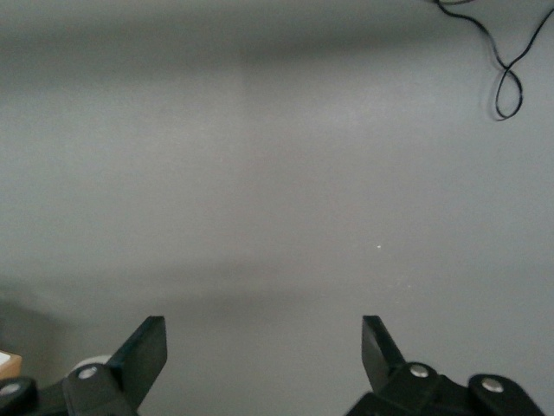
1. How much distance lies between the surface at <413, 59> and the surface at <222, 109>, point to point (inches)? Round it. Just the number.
12
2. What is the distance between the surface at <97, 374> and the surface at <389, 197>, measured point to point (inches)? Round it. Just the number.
20
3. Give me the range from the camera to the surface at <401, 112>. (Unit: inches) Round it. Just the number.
21
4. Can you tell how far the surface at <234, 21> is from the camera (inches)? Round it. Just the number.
21
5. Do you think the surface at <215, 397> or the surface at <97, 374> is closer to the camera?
surface at <97, 374>
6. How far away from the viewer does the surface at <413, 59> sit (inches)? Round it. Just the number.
20
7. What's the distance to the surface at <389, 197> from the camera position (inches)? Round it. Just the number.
21
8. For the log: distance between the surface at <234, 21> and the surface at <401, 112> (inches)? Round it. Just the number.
12
